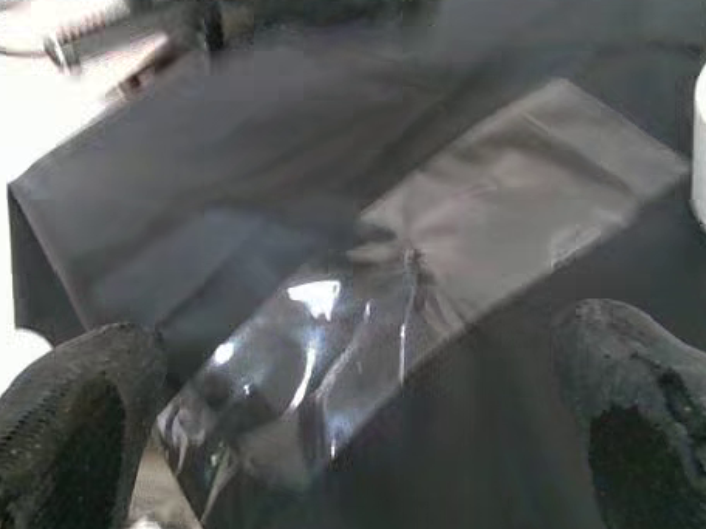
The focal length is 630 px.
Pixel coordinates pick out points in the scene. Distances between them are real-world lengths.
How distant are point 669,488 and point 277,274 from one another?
9.34 inches

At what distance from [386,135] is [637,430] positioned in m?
0.271

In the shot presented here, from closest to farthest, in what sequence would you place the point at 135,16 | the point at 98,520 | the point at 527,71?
the point at 98,520 → the point at 135,16 → the point at 527,71

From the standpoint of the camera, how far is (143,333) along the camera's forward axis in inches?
3.79

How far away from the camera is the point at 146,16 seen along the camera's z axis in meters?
0.165

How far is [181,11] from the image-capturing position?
0.164m

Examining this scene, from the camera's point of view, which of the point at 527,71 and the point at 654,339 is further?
the point at 527,71

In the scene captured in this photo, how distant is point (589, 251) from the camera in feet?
0.802

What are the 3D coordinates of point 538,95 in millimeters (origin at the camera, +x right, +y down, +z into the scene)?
(89, -82, 310)

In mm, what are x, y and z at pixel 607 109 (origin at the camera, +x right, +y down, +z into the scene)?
(113, -69, 288)

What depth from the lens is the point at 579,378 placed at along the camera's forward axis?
0.305 feet

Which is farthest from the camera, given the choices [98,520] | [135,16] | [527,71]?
[527,71]

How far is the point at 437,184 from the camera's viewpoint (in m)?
0.298

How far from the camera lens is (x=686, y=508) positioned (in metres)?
0.067

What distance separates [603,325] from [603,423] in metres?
0.014

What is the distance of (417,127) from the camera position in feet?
1.070

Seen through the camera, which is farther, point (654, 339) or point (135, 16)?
point (135, 16)

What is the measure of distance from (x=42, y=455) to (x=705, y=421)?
68 millimetres

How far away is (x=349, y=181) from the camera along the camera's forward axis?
0.320 metres

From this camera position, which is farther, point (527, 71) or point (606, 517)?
point (527, 71)

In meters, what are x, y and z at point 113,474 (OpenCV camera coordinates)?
(-0.029, 0.026, 0.074)

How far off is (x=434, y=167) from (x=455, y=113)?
37 millimetres
